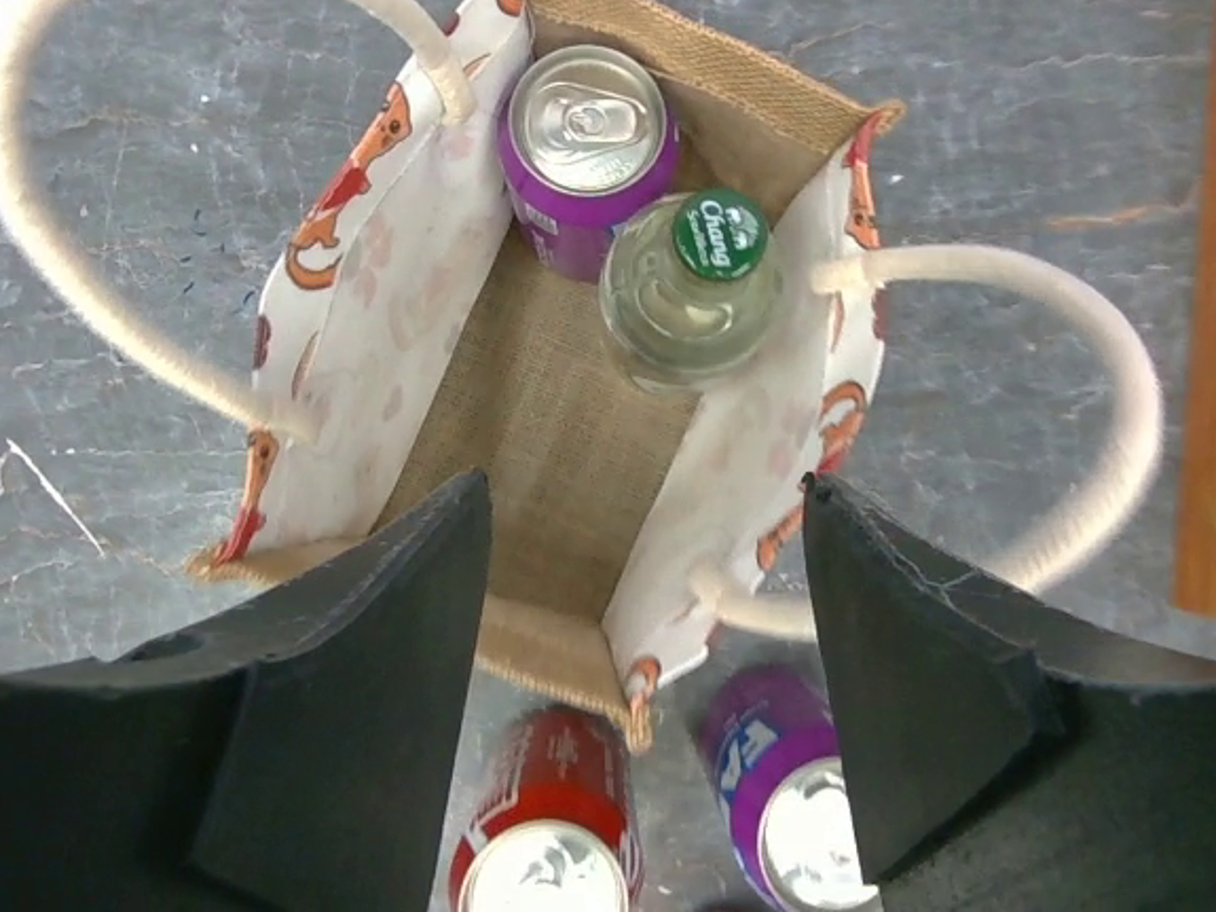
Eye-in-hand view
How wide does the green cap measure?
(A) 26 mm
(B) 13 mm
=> A
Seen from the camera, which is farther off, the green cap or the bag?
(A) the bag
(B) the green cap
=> A
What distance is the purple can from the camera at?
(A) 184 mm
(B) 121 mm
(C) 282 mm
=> C
